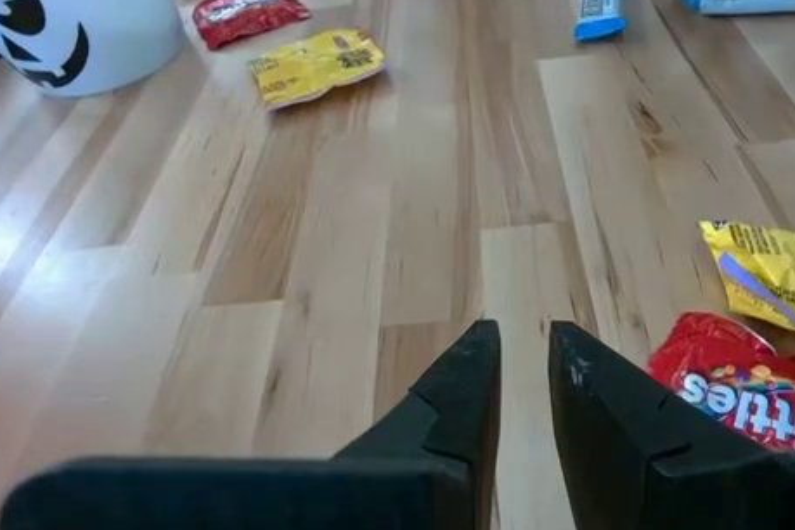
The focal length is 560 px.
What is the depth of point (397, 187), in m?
0.289
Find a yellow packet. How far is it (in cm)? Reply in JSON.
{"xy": [324, 63], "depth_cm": 36.3}
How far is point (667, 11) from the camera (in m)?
0.383
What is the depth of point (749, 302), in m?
0.202
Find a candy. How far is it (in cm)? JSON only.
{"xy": [236, 14], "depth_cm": 42.4}
